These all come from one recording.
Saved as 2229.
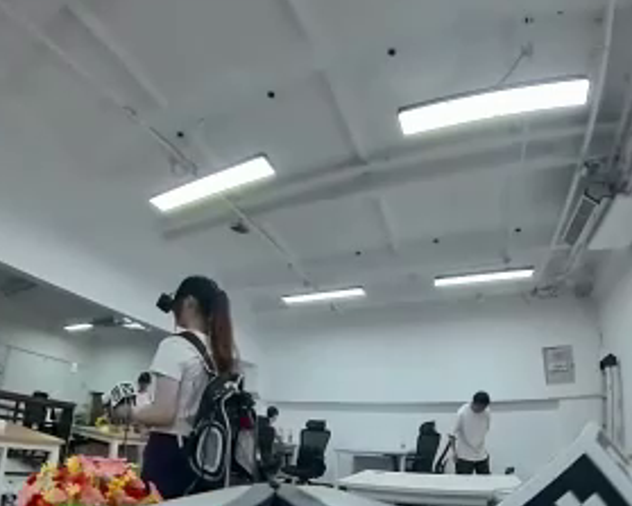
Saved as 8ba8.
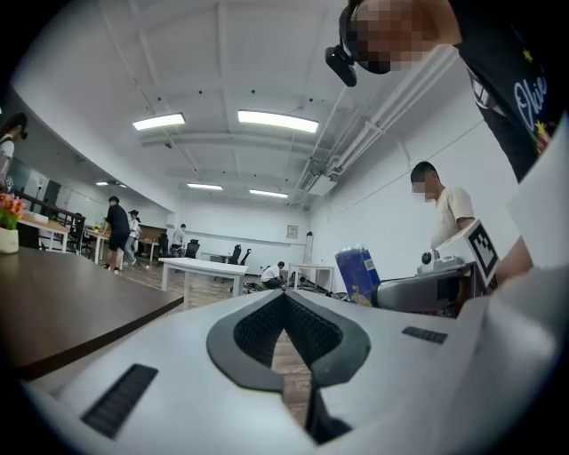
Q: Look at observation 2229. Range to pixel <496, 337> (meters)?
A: 4.76m
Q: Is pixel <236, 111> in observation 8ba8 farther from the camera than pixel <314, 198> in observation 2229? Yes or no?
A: no
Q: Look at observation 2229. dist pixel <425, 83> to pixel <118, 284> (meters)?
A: 3.66m
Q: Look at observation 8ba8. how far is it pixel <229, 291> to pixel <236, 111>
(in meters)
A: 3.79m
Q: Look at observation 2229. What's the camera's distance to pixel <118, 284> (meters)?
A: 3.52m
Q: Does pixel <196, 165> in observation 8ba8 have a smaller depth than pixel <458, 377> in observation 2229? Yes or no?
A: yes
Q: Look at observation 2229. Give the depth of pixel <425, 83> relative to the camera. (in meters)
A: 2.75m
